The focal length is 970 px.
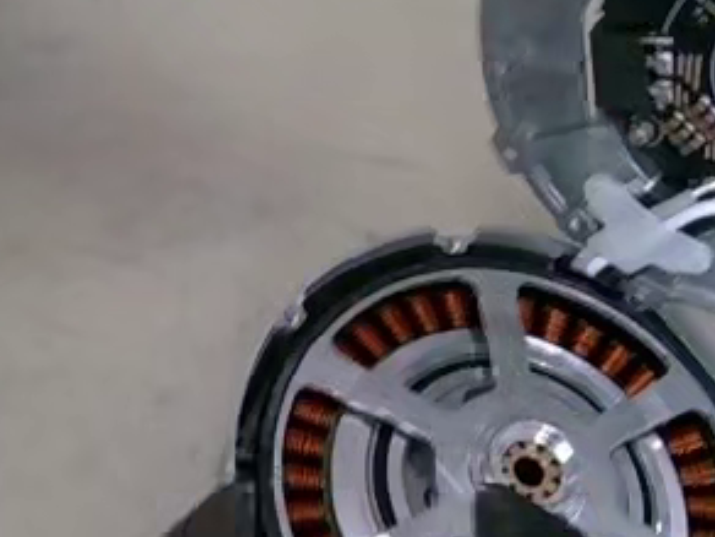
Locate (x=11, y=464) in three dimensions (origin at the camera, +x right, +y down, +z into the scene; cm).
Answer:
(-5.8, 3.2, 15.4)

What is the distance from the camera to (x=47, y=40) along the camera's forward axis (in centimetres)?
21.5

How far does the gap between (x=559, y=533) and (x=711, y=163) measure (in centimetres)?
8.4

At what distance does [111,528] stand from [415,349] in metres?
0.058

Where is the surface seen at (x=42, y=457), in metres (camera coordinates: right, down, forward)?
(-0.053, 0.031, 0.157)

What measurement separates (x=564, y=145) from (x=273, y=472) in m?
0.069

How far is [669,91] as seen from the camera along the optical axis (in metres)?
0.150

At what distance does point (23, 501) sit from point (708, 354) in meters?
0.117

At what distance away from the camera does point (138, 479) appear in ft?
0.521

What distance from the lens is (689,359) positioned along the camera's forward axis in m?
0.166

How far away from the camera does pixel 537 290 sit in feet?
0.551

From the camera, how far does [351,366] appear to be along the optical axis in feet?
0.496

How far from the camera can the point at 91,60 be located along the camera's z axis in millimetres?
215

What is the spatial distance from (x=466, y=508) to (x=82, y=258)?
88 millimetres

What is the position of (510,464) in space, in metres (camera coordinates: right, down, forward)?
(0.023, 0.030, 0.149)

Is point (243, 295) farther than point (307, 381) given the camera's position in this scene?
Yes

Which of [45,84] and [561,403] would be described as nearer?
[561,403]

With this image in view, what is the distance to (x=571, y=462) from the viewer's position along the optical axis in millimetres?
150

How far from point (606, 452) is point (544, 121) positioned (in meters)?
0.053

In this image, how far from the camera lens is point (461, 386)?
0.515ft

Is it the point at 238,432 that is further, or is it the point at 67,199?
the point at 67,199
